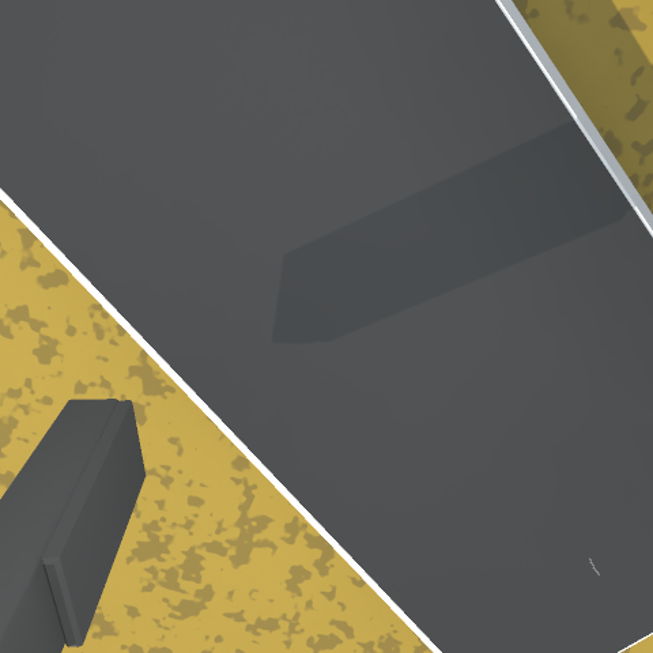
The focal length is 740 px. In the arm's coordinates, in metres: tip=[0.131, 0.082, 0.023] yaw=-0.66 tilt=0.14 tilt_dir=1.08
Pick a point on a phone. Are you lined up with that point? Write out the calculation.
Phone: at (378, 287)
Spot straight below the gripper: (422, 382)
Gap right in the image ≈ -0.007 m
Gap up in the image ≈ 0.015 m
Image right, in the arm's axes = (cos(yaw), sin(yaw)) = (cos(-0.66), sin(-0.66)) = (0.790, -0.613)
Image up, in the arm's axes = (-sin(yaw), cos(yaw)) = (0.613, 0.790)
Move = gap right × image right + gap up × image up = -0.007 × (0.790, -0.613) + 0.015 × (0.613, 0.790) = (0.004, 0.016) m
New position = tip + move = (0.131, 0.082) + (0.004, 0.016) = (0.135, 0.098) m
Distance to move = √(0.004² + 0.016²) = 0.016 m
Lined up (within 0.02 m)? 0.016 < 0.02, so yes
